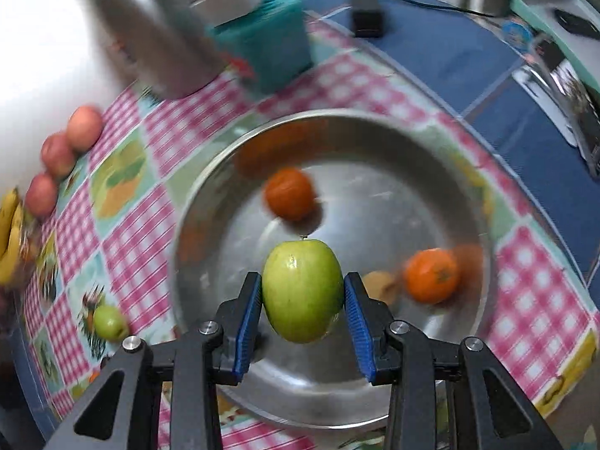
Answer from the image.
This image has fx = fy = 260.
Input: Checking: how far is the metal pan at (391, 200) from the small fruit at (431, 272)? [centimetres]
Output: approx. 6.8 cm
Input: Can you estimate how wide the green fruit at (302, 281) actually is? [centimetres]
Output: approx. 3.4 cm
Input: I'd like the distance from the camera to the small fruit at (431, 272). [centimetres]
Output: approx. 14.4 cm
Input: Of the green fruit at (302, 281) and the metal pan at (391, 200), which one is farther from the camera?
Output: the metal pan
